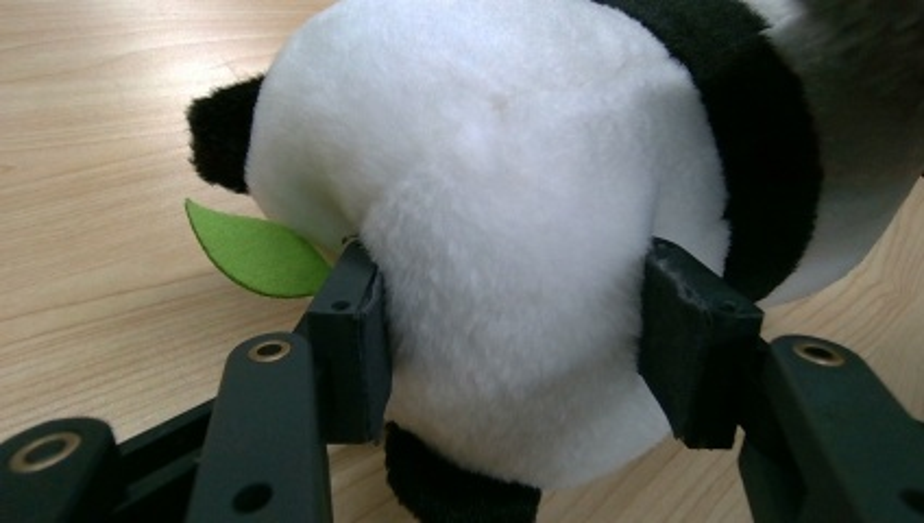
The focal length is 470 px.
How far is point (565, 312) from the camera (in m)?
0.097
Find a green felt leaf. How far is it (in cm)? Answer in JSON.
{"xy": [258, 251], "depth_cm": 11.8}
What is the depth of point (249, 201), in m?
0.187
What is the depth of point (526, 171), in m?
0.096
